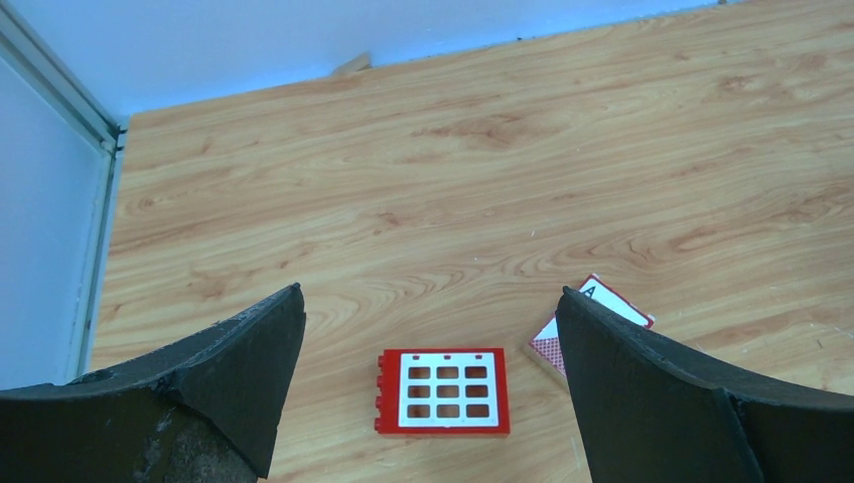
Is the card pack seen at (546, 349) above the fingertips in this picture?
no
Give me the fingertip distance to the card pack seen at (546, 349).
around 0.234 m
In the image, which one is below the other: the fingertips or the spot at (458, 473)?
the spot at (458, 473)
